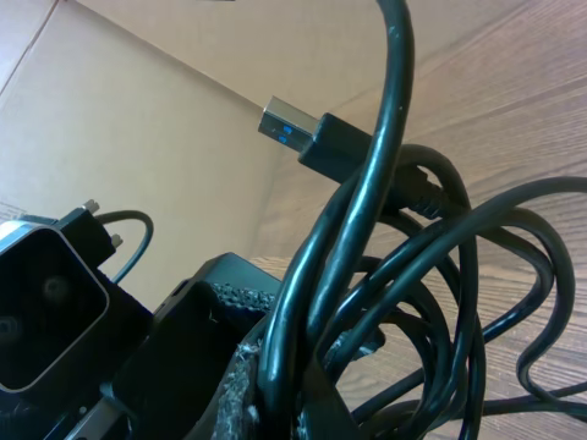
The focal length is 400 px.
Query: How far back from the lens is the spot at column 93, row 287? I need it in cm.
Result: Around 14.3 cm
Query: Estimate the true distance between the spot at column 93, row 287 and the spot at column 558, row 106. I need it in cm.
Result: Around 49.4 cm
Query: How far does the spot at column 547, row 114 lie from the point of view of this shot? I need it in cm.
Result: Around 44.6 cm
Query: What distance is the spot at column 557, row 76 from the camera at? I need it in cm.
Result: Around 45.3 cm
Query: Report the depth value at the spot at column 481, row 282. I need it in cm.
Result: Around 44.1 cm
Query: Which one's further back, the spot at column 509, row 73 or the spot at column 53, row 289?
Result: The spot at column 509, row 73
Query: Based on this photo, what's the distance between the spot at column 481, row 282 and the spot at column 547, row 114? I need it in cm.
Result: Around 20.4 cm
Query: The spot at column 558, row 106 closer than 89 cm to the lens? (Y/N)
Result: Y
